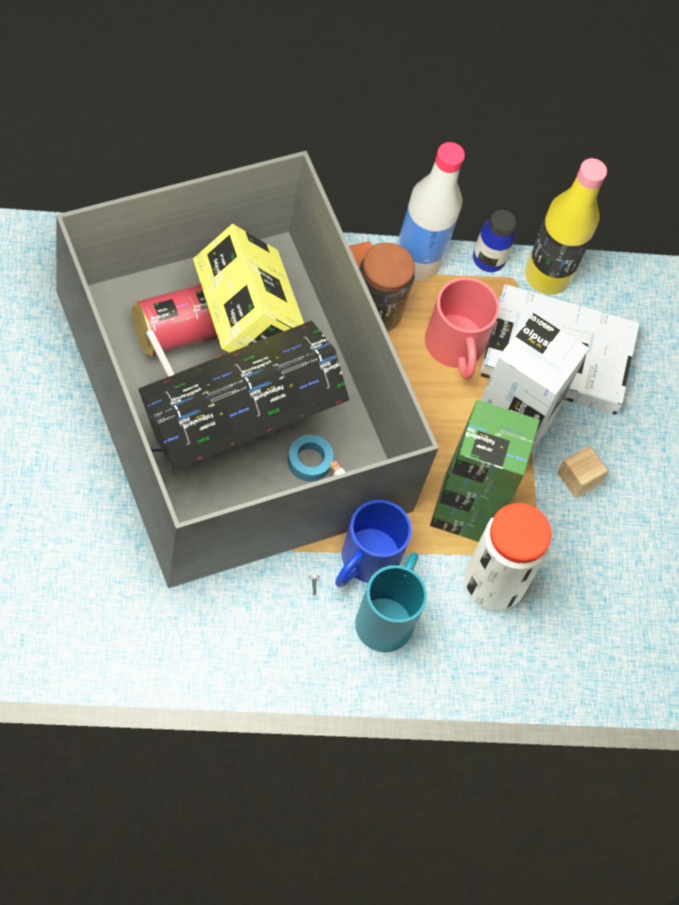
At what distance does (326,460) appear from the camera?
7.389 ft

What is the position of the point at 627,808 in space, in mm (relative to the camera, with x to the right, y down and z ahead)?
(302, 373, 2050)

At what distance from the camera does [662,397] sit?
93.40 inches

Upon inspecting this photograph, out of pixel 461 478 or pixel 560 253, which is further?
pixel 560 253

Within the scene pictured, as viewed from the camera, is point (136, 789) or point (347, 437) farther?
point (347, 437)

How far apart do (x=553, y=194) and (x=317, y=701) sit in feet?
4.461

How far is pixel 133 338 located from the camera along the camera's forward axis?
2310 mm

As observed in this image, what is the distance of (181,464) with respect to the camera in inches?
82.57

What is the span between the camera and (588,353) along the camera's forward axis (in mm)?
2351

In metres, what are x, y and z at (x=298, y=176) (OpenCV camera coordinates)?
(-0.048, -0.324, 2.291)

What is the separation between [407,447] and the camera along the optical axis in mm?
2201

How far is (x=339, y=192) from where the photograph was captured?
3.198 metres

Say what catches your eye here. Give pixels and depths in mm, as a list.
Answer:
- mug [461,323]: 2376 mm
- cube [582,471]: 2271 mm

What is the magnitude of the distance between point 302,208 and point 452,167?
20.7cm

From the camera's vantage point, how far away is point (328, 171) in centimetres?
321.3

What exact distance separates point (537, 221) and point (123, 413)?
1.273 meters

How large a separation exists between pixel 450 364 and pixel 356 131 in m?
1.010

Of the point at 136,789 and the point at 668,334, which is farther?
the point at 668,334
